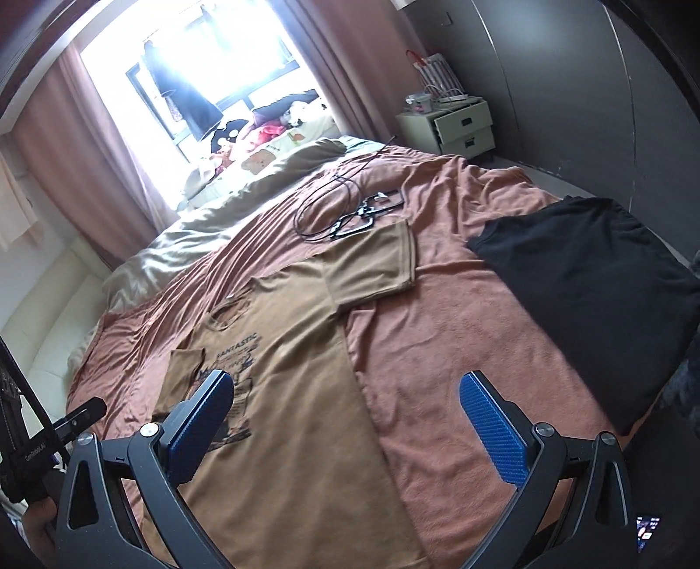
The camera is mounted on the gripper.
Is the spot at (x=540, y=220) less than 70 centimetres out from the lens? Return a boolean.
true

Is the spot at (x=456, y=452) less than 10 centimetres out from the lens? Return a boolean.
false

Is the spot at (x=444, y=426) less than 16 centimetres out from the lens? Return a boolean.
false

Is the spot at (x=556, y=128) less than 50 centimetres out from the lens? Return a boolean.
false

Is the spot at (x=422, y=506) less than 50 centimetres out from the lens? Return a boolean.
true

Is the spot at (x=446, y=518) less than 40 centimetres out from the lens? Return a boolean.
true

